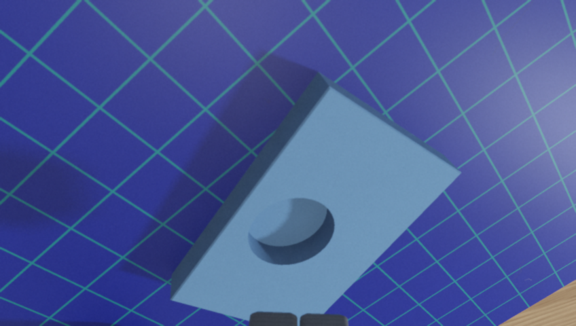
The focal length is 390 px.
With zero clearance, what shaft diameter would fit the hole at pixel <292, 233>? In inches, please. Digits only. 1.2
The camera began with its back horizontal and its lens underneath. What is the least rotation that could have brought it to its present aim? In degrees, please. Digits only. 34
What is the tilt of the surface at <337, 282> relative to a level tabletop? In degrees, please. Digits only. 0
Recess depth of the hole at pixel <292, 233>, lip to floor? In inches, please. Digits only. 0.4
